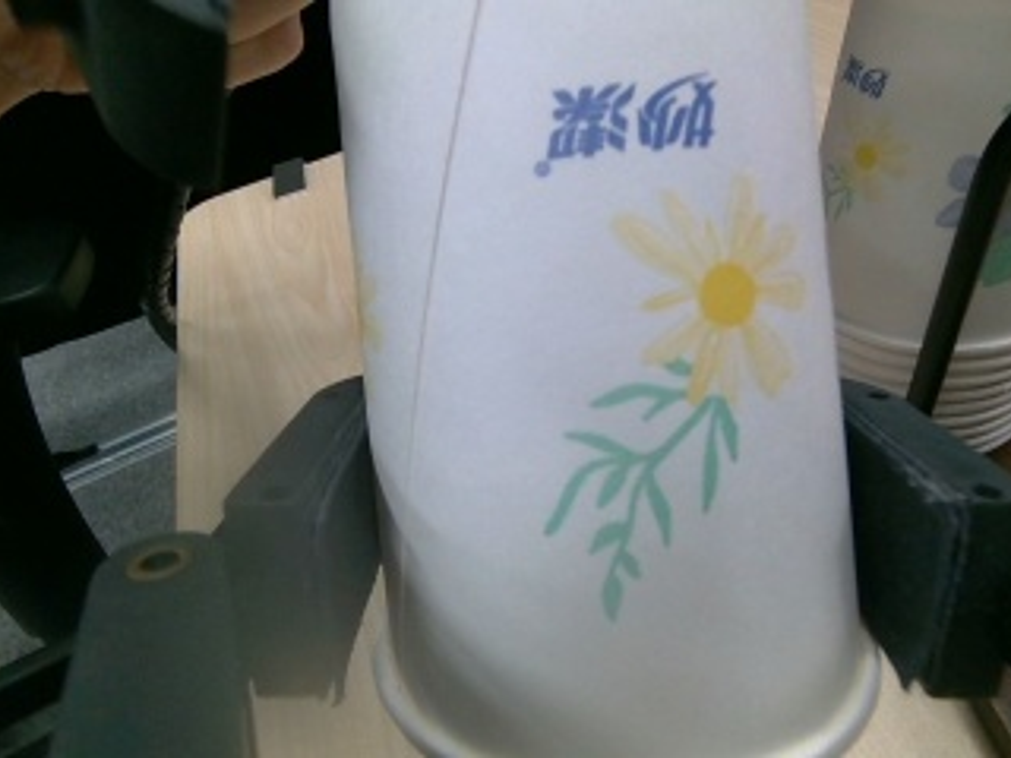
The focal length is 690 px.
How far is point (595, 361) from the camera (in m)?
0.054
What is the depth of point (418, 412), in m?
0.061
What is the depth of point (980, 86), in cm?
12.9
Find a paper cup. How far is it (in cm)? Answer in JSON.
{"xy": [589, 213], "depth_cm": 5.3}
